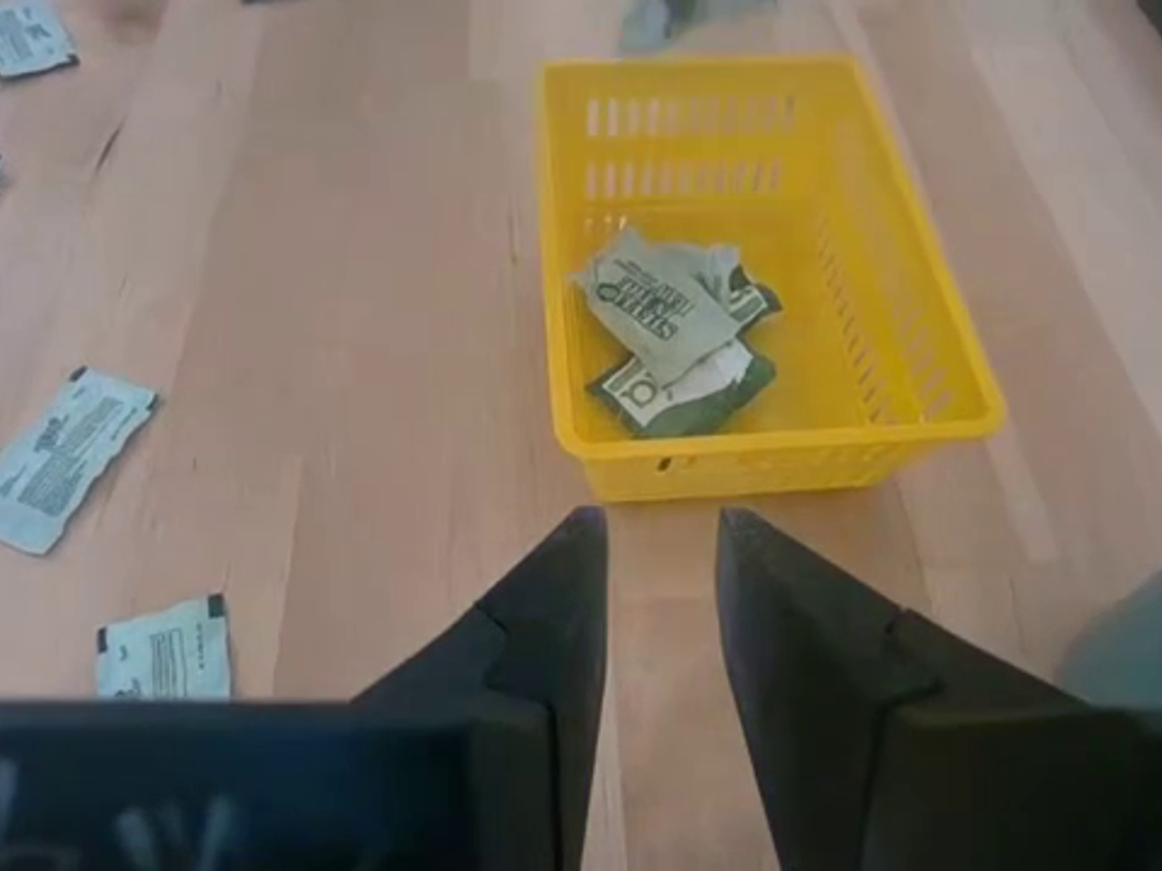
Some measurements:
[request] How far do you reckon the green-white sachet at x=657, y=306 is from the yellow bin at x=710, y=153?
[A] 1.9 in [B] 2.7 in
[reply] B
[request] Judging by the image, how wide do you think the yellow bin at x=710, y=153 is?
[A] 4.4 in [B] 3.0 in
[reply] A
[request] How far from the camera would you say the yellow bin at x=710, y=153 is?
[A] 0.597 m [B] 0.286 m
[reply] B
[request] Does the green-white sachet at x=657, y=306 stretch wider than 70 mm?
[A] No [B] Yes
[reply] A
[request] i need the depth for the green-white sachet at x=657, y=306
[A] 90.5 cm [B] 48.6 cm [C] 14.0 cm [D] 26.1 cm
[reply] D
